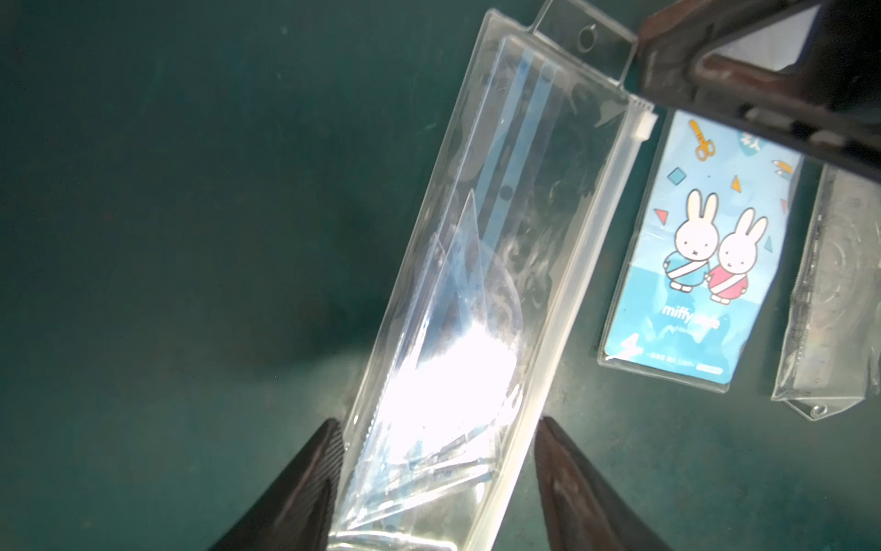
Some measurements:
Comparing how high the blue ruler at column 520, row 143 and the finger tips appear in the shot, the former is higher.
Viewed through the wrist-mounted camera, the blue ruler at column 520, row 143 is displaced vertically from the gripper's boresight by 2.8 in up.
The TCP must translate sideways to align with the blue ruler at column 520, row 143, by 1.5 in right.
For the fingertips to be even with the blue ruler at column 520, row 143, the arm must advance 3.2 in.
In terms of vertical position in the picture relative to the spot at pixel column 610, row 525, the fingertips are further up.
